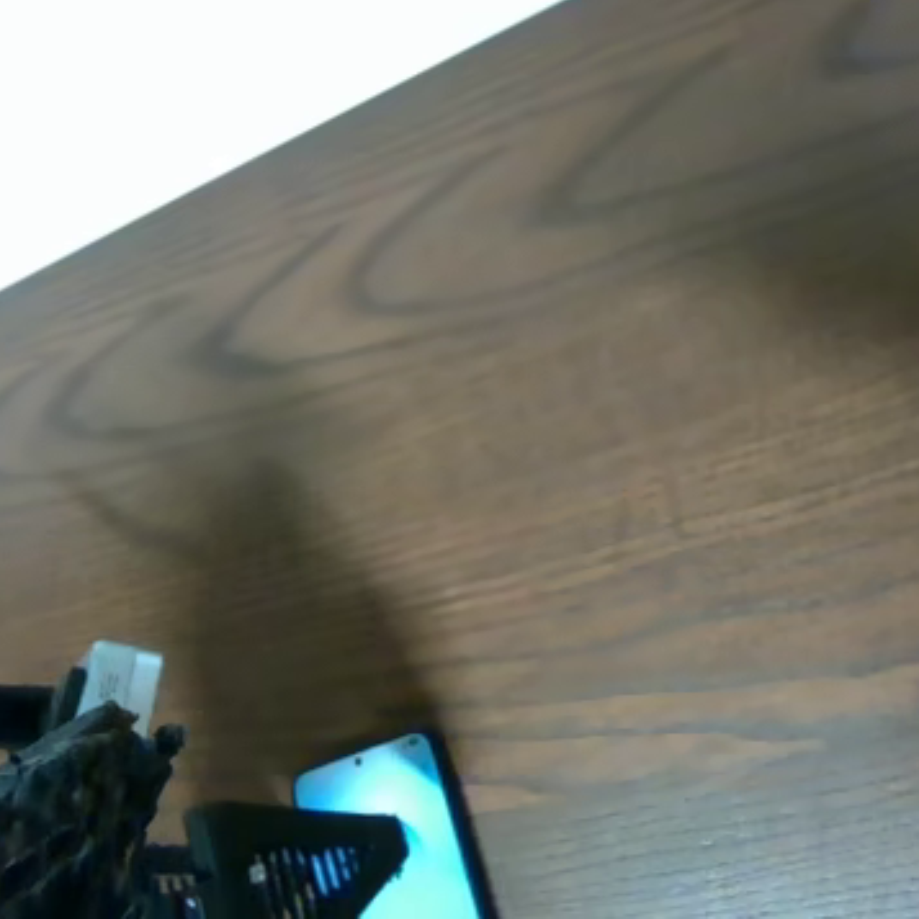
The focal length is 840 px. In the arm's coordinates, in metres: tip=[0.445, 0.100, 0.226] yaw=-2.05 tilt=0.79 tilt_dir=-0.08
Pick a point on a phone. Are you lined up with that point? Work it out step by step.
Phone: at (395, 778)
Going straight down, the gripper lands at: (772, 719)
Offset right in the picture ≈ -0.150 m
Offset up in the picture ≈ -0.025 m
Picture right, in the arm's axes = (cos(yaw), sin(yaw)) = (cos(-2.05), sin(-2.05)) = (-0.461, -0.887)
Picture up, in the arm's axes = (-sin(yaw), cos(yaw)) = (0.887, -0.461)
Move = offset right × picture right + offset up × picture up = -0.150 × (-0.461, -0.887) + (-0.025) × (0.887, -0.461) = (0.047, 0.145) m
Target = tip + move = (0.445, 0.100) + (0.047, 0.145) = (0.492, 0.245) m
Distance to move = √(0.047² + 0.145²) = 0.152 m
Lined up (within 0.02 m)? 0.152 ≥ 0.02, so no
